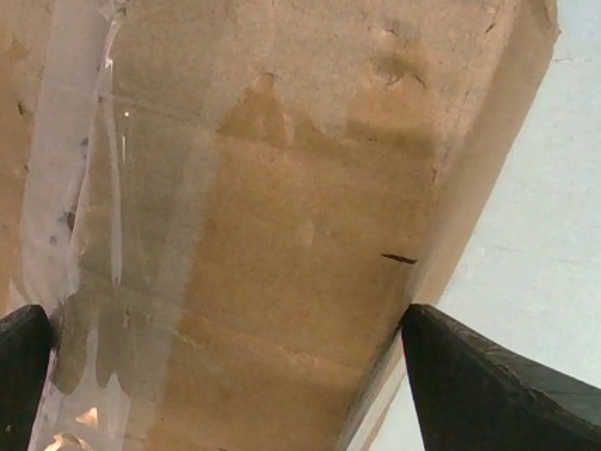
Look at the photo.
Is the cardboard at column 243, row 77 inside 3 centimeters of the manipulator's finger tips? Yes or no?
No
